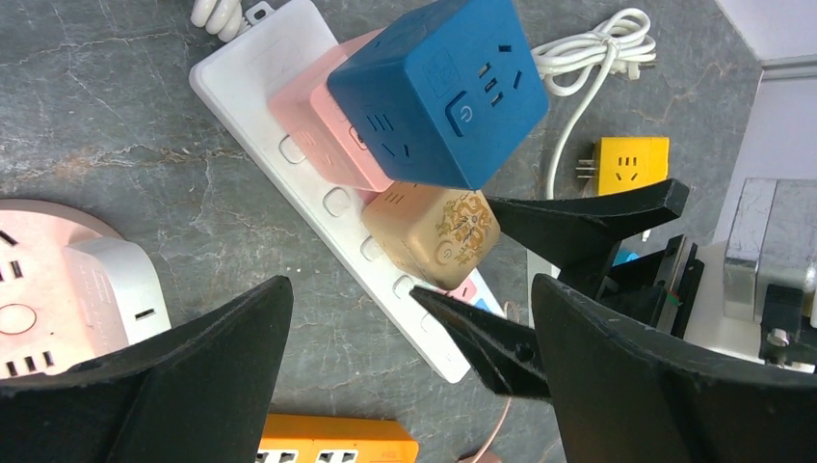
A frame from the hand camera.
Q: A pointer held at the orange power strip should indicate the blue cube plug. Which way in the image does it aim horizontally, right or left?
A: left
B: right
A: B
Q: Turn the picture a quarter turn clockwise: would the blue cube plug be above or below the orange power strip?
A: above
B: below
A: B
Q: Suppose you list the objects from nearest to farthest relative to the camera. Is the orange power strip listed earlier than the blue cube plug?
A: yes
B: no
A: B
Q: If a gradient fades the image to black at its bottom edge, which of the blue cube plug or the orange power strip would be dimmed more?
A: the orange power strip
B: the blue cube plug
A: A
Q: If they were matching objects, which would take up fewer pixels in this wrist-camera shot, the orange power strip or the blue cube plug?
A: the orange power strip
B: the blue cube plug
A: A
